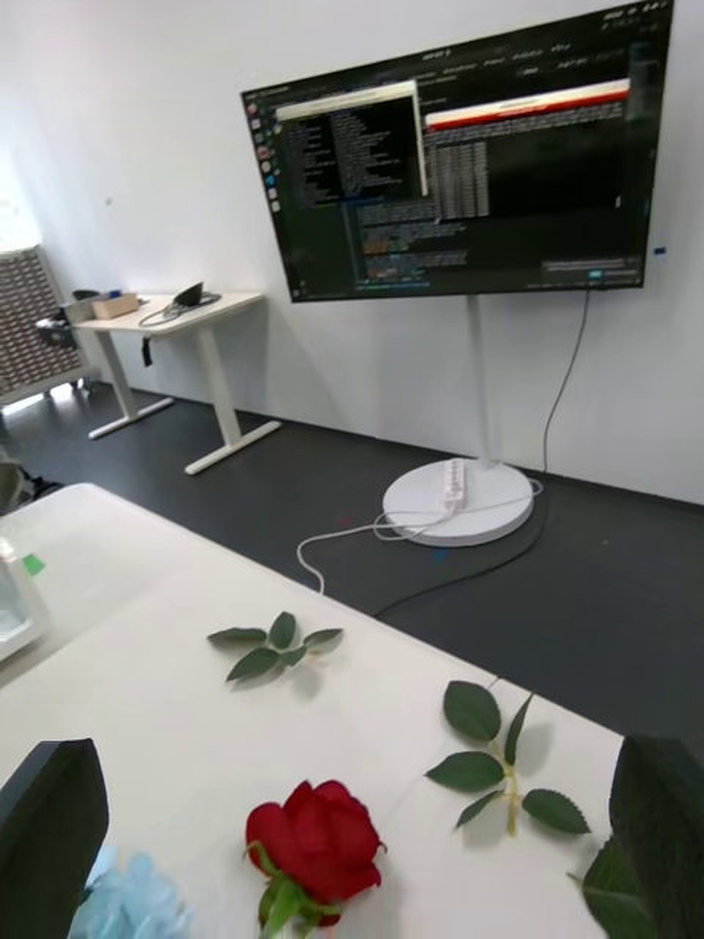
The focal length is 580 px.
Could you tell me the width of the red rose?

7.0cm.

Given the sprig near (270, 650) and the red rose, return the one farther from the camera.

The sprig.

